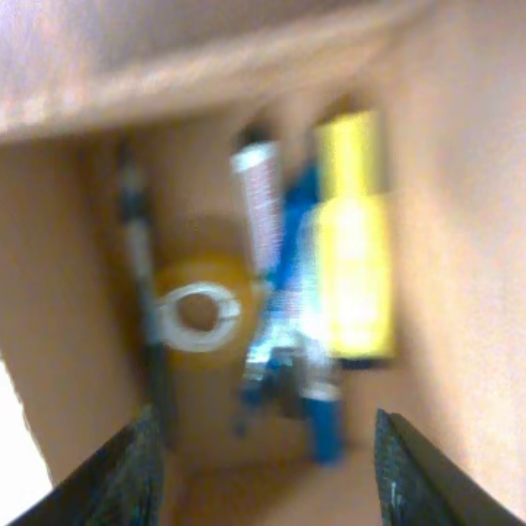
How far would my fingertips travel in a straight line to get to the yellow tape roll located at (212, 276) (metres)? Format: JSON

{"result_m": 0.134}

